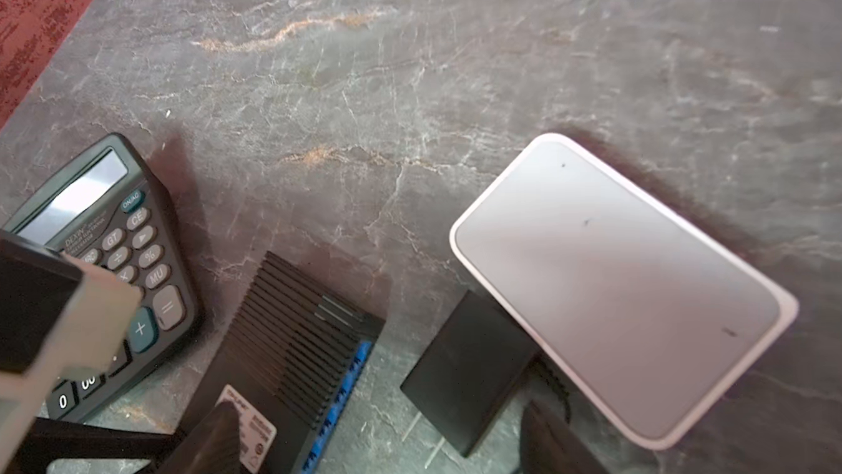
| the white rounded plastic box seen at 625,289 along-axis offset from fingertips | 0.063 meters |
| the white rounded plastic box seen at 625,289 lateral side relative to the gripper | Right |
